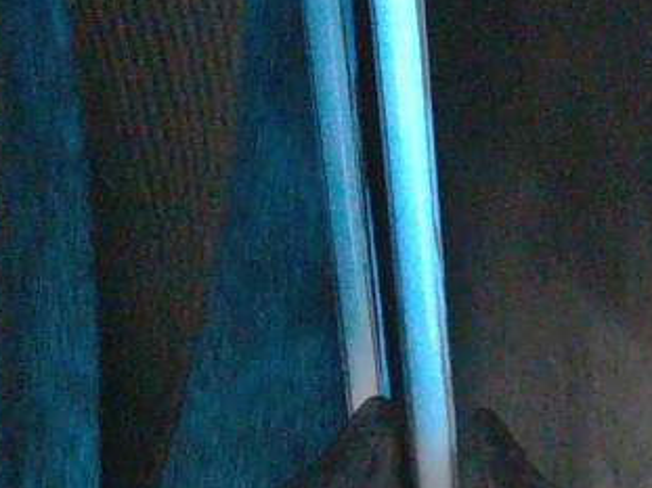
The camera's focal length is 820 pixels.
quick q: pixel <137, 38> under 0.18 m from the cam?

Yes.

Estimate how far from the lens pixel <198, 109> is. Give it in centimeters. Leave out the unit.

12.7

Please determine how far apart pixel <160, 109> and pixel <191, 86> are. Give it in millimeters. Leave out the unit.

6

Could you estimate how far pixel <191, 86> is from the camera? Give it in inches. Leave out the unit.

5.0

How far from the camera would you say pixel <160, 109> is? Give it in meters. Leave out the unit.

0.128

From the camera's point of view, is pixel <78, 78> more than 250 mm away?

No.

